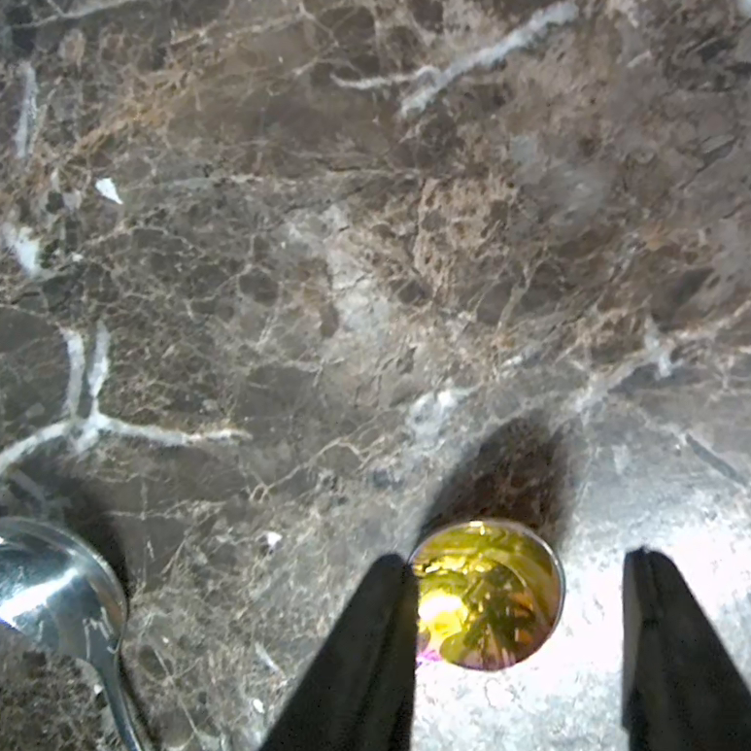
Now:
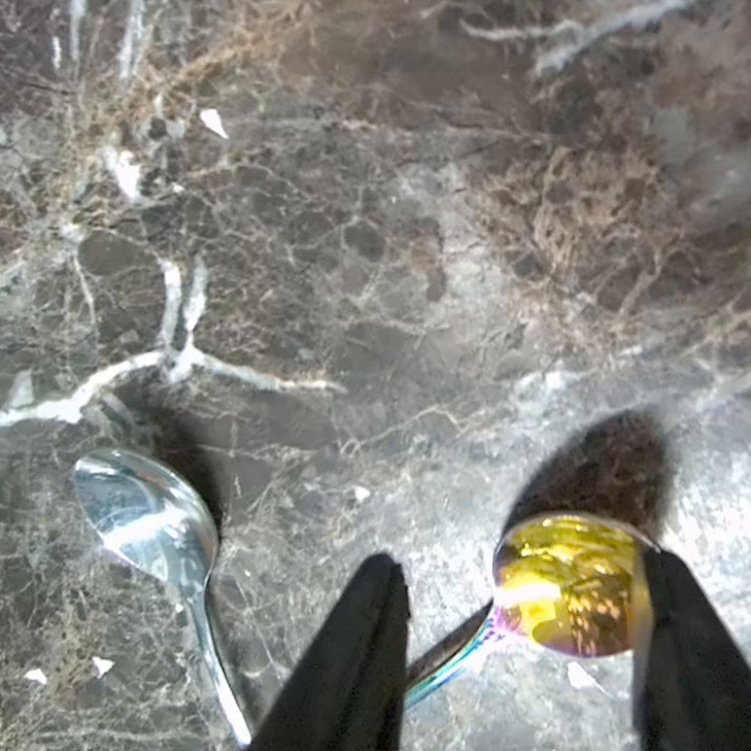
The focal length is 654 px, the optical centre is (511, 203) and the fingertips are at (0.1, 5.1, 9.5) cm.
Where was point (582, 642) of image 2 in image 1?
[494, 653]
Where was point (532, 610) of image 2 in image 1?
[439, 627]
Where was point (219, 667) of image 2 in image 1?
[140, 747]
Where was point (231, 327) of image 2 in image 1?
[136, 388]
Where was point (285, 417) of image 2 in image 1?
[193, 471]
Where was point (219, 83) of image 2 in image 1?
[112, 152]
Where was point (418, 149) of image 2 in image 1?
[302, 195]
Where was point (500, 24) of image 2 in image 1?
[367, 74]
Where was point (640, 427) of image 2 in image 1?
[528, 433]
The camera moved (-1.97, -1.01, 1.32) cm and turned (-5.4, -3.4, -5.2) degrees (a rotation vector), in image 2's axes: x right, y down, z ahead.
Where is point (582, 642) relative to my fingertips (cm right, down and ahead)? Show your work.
Same point in image 1: (494, 653)
Lens distortion: small
Corrected for the turn = (494, 653) rotated by (5.4, 3.4, 5.2) degrees = (497, 566)
Shift in x = 497 - 582 = -85 px
Pixels from centre = 497 - 511 = -14 px
Depth = (focal length * move right - pixels from centre * move ahead) / shift = (654 * (-1.97) - (-14) * 1.32) / (-85) = (-1288.38 - (-18.48)) / (-85) = -1269.9 / (-85) = 14.9 cm
Right of the camera ≈ 1.6 cm
Down from the camera ≈ 9.3 cm
Offset = (right, down, depth) - fingertips = (1.6, 9.3, 14.9) - (0.1, 5.1, 9.5) = (1.5, 4.2, 5.4) cm
If I closed now, would that point be between the fingertips? no
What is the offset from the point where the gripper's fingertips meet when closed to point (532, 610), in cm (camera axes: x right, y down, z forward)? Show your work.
Same point in image 1: (439, 627)
Lens distortion: small
Corrected for the turn = (439, 627) rotated by (5.4, 3.4, 5.2) degrees = (448, 536)
Shift in x = 448 - 532 = -84 px
Pixels from centre = 448 - 511 = -63 px
Depth = (focal length * move right - pixels from centre * move ahead) / shift = (654 * (-1.97) - (-63) * 1.32) / (-84) = (-1288.38 - (-83.16)) / (-84) = -1205.22 / (-84) = 14.3 cm
Right of the camera ≈ 0.5 cm
Down from the camera ≈ 8.3 cm
Offset = (right, down, depth) - fingertips = (0.5, 8.3, 14.3) - (0.1, 5.1, 9.5) = (0.4, 3.2, 4.8) cm
If I closed now, would that point be between the fingertips? no
